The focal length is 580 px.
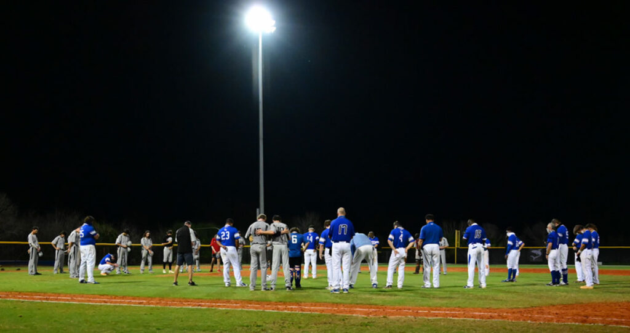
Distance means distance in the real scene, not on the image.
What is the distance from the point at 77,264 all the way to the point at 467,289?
1608 centimetres

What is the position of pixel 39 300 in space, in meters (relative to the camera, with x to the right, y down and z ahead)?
(-6.03, 2.94, 12.71)

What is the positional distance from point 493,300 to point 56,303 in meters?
9.52

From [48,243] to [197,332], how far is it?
29927mm

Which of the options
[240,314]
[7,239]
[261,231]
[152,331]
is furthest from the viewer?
[7,239]

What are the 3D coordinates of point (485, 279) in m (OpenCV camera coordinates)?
(5.07, 3.36, 17.31)

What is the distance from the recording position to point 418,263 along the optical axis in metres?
26.6

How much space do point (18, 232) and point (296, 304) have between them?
55.7 meters

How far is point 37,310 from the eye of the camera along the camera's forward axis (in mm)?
10781

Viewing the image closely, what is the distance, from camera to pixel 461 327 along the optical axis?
28.5 ft

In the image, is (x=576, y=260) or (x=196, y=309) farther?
(x=576, y=260)

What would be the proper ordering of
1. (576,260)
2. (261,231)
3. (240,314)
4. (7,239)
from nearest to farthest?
(240,314) → (261,231) → (576,260) → (7,239)

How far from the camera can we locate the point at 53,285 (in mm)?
17359

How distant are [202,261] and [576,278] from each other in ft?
87.9

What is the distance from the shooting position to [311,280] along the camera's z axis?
2108 centimetres

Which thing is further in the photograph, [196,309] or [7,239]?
[7,239]

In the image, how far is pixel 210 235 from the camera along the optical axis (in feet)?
167

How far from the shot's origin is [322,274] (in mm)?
26125

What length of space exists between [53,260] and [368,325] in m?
35.3

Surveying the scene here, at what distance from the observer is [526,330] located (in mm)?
8406

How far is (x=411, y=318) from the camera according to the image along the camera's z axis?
971cm

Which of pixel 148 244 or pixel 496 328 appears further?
pixel 148 244

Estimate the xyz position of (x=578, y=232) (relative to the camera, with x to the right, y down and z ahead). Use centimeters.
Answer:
(861, 217, 1897)
